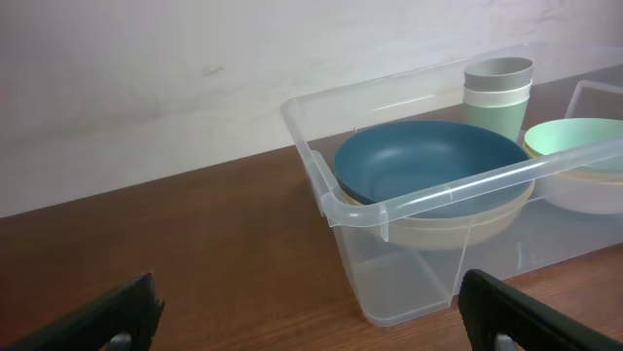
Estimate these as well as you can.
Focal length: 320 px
Identify whichever of the point at x=326, y=58 and the point at x=439, y=150 lies farther from the camera.
A: the point at x=439, y=150 B: the point at x=326, y=58
=> B: the point at x=326, y=58
Distance from the point at x=579, y=204 to the point at x=430, y=185?
A: 153 millimeters B: 92 millimeters
=> A: 153 millimeters
Guess how far the point at x=430, y=185 is from the lens.
A: 380 millimeters B: 214 millimeters
=> A: 380 millimeters
Please report the distance between the lens and the point at x=168, y=281.
A: 359 millimeters B: 167 millimeters
=> A: 359 millimeters
What's the distance from my viewpoint to the point at x=579, y=204?
A: 444 millimeters B: 240 millimeters
=> B: 240 millimeters
